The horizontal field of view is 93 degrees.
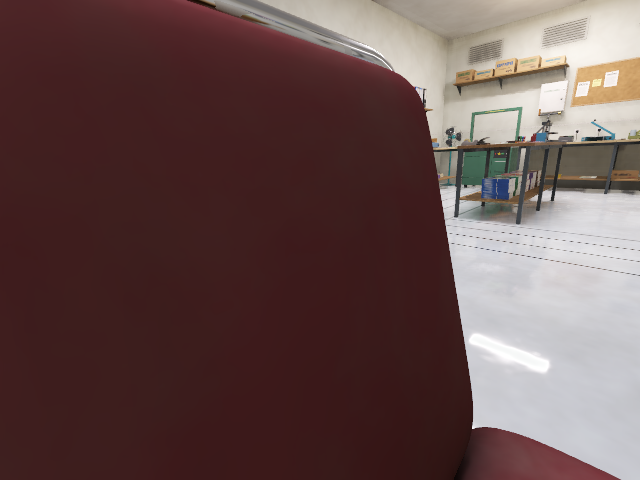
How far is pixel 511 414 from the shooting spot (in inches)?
34.89

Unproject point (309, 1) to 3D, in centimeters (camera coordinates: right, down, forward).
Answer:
(-12.8, -291.1, 371.0)

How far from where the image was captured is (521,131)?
5.708 m

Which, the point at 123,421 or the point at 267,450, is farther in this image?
the point at 267,450

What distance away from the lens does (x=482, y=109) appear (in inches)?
239.46

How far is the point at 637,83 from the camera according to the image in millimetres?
4558

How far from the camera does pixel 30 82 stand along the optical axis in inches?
3.21

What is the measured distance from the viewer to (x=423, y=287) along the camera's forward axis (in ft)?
0.758

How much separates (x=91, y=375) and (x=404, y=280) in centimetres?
17.6

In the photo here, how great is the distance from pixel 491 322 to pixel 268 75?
1515 mm

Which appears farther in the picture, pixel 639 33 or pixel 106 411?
pixel 639 33

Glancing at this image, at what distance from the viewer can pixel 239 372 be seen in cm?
11.7

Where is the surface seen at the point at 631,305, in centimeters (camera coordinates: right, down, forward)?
(148.4, 31.2, 144.8)

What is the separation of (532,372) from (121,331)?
1313 mm

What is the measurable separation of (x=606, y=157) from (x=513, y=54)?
94.78 inches

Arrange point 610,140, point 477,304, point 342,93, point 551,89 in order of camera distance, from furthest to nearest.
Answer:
1. point 551,89
2. point 610,140
3. point 477,304
4. point 342,93

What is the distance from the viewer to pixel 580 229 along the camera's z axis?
2.764 metres

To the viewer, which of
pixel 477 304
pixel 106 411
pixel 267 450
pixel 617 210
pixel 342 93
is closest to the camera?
pixel 106 411

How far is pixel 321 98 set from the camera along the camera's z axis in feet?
0.540

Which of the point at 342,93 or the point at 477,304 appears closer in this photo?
the point at 342,93

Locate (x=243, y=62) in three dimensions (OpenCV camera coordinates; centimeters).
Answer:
(-3.3, -7.7, 13.2)

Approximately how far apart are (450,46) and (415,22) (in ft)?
4.560

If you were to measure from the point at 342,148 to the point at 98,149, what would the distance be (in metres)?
0.116
